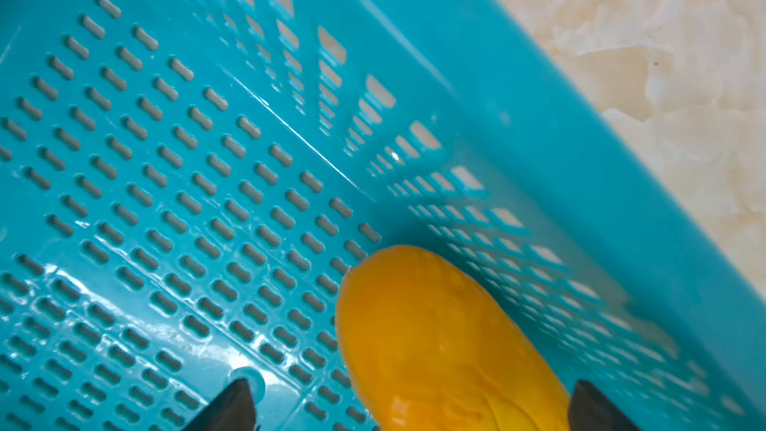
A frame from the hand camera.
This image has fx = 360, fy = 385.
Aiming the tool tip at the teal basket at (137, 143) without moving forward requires 10.6 cm to the left and 4.6 cm up.
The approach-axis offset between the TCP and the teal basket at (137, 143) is 6.5 cm.
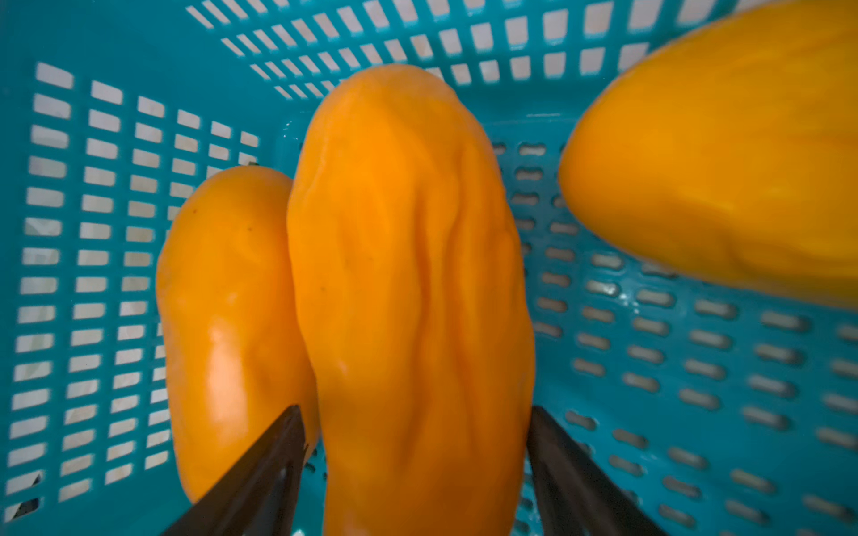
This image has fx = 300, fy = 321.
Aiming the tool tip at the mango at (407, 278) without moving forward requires 0.3 cm to the left and 5.4 cm up.
